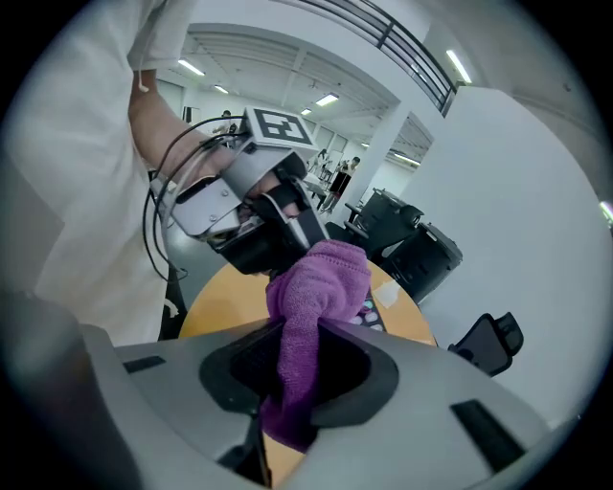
1. Which one is less deep in the scene, the spot at pixel <379, 202> or the spot at pixel <399, 223>?
A. the spot at pixel <399, 223> B. the spot at pixel <379, 202>
A.
2. Which one is less deep in the scene, the spot at pixel <205, 219> or the spot at pixel <413, 233>?
A. the spot at pixel <205, 219> B. the spot at pixel <413, 233>
A.
3. Which one is less deep in the scene, the spot at pixel <243, 162> or the spot at pixel <223, 306>?
A. the spot at pixel <243, 162> B. the spot at pixel <223, 306>
A.
4. How far away from the viewer does the spot at pixel <329, 145> sit?
A. 1181.5 inches B. 338.7 inches C. 181.3 inches D. 632.6 inches
C.
